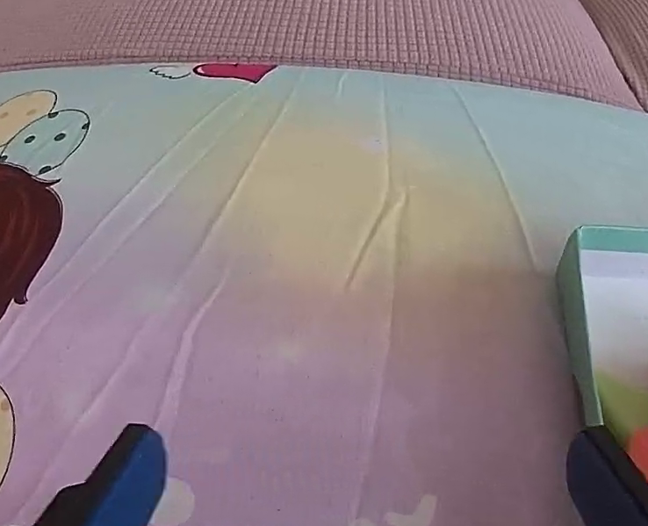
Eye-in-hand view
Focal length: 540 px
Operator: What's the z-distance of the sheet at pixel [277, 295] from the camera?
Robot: 215 millimeters.
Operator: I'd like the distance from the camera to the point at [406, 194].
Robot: Maybe 247 millimeters.
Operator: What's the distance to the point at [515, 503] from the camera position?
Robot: Close to 161 millimeters.
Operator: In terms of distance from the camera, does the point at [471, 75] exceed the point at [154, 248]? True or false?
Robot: True
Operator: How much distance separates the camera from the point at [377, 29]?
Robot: The point at [377, 29] sits about 373 millimeters away.
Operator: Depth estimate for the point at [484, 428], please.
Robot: About 178 millimeters from the camera.
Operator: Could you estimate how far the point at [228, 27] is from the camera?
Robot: I'd say 382 millimeters.
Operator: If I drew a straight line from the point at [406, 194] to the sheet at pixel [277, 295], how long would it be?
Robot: The distance is about 79 millimeters.
